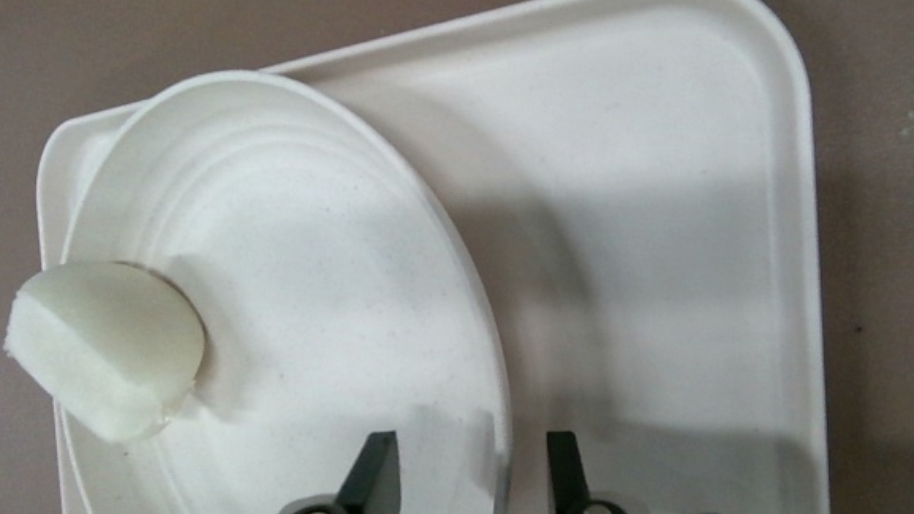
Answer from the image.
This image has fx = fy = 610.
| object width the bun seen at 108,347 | 6.3 centimeters |
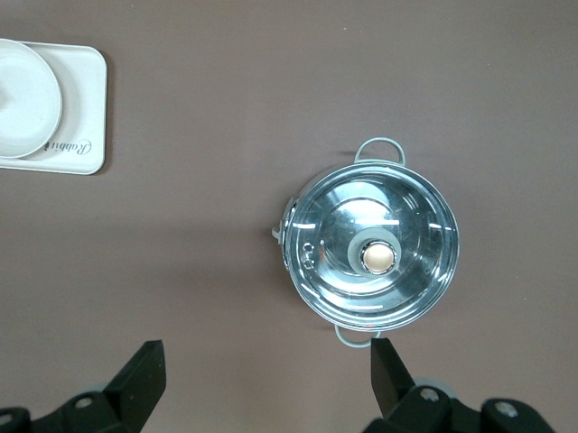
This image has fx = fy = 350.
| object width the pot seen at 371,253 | 24.1 centimeters |
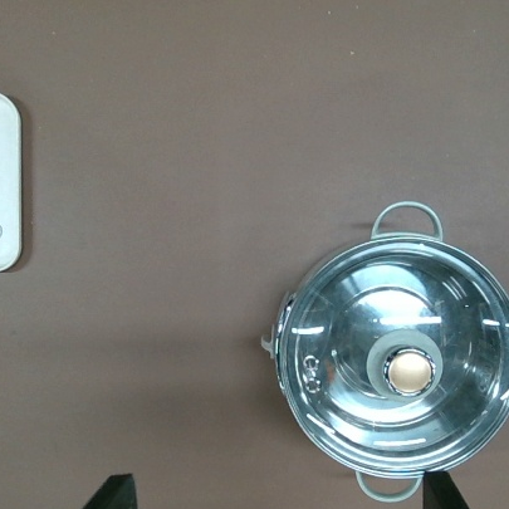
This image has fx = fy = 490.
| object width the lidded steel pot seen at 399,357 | 24.2 centimeters |
